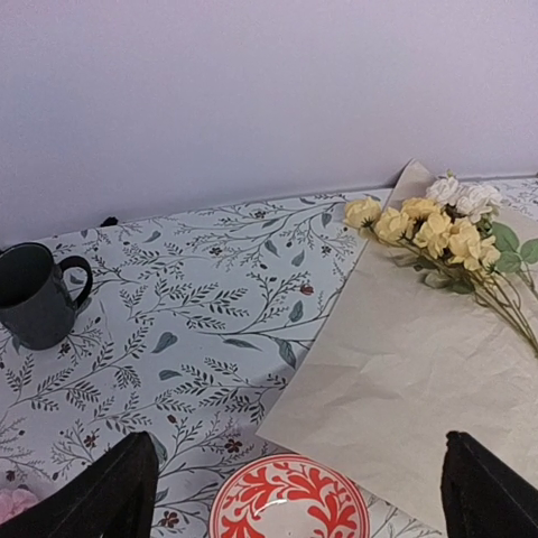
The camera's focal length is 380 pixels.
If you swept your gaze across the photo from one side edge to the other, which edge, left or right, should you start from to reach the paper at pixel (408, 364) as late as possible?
Left
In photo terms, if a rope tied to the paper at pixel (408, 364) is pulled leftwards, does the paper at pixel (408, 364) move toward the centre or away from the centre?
Toward the centre
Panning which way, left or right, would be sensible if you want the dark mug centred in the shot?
Left
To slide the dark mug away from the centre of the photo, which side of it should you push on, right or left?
Right
